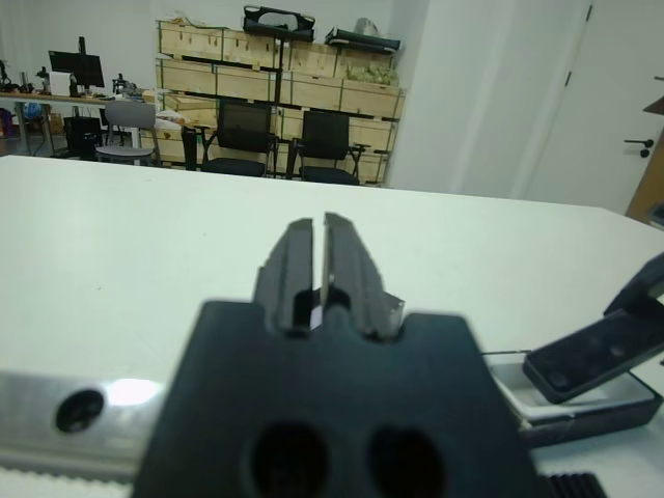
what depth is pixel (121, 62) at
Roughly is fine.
330cm

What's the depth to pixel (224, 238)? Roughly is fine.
36cm

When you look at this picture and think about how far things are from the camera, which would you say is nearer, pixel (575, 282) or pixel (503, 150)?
Pixel (575, 282)

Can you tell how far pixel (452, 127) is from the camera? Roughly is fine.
259cm

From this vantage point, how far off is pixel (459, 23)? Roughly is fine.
223cm

